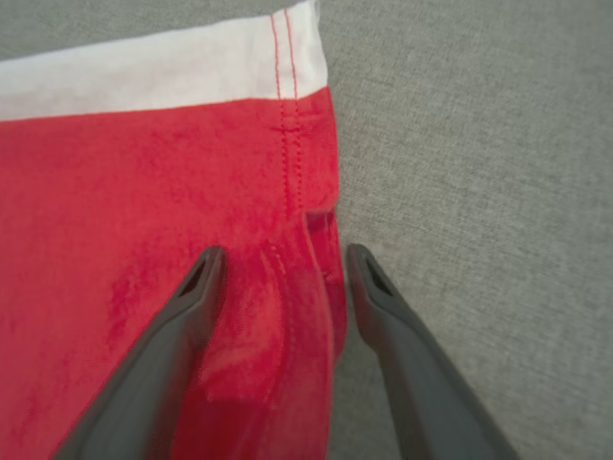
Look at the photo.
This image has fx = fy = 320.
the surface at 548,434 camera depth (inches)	4
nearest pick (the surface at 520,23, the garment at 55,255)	garment at 55,255
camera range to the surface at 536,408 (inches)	4
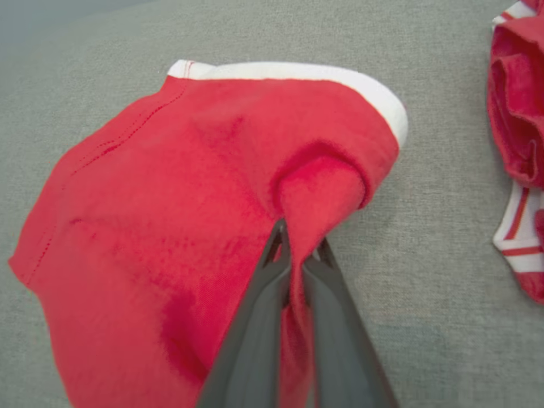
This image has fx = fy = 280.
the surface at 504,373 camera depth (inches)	5
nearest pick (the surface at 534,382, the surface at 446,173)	surface at 534,382
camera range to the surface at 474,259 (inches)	5
